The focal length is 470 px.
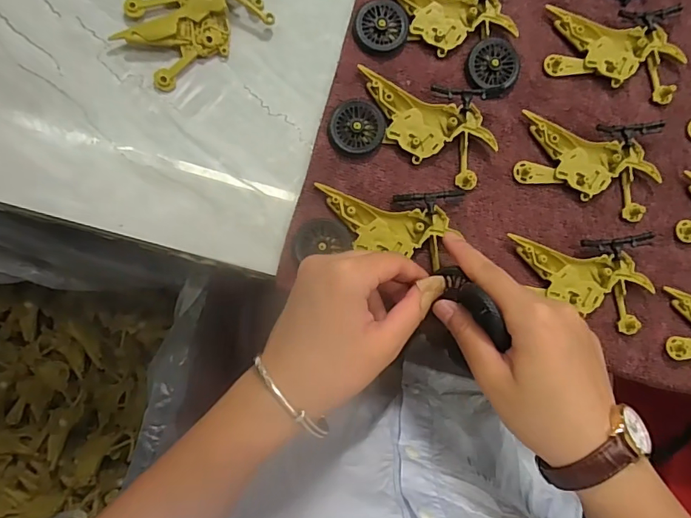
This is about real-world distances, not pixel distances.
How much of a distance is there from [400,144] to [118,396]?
567mm

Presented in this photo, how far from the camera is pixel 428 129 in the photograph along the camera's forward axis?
1.041 feet

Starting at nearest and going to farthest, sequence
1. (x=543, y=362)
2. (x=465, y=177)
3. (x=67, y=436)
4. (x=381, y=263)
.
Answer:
(x=543, y=362) < (x=381, y=263) < (x=465, y=177) < (x=67, y=436)

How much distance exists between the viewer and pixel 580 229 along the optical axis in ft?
1.055

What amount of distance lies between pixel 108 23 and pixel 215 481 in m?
0.301

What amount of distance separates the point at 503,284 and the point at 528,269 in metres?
0.078

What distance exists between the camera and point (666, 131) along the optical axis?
329 millimetres

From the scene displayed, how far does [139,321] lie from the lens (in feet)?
2.187

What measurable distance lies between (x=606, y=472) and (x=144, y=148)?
332mm

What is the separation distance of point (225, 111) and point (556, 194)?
24.0cm

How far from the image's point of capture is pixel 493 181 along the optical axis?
0.324m

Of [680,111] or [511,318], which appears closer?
[511,318]

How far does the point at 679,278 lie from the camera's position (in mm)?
317

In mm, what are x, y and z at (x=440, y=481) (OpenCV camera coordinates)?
(63, 145, 300)

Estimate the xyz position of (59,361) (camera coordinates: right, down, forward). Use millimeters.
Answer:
(-390, 142, 675)

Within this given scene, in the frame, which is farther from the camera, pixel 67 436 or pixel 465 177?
pixel 67 436

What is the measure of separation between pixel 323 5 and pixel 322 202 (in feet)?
0.468

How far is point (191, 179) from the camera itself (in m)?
0.323

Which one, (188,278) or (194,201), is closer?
(194,201)

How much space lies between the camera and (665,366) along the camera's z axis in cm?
31.2

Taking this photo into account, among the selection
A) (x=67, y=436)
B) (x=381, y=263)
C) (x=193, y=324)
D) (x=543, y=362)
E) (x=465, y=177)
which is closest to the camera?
(x=543, y=362)

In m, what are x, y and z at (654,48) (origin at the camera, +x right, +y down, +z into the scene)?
(0.226, -0.153, 0.323)

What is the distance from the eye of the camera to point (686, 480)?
58.9cm
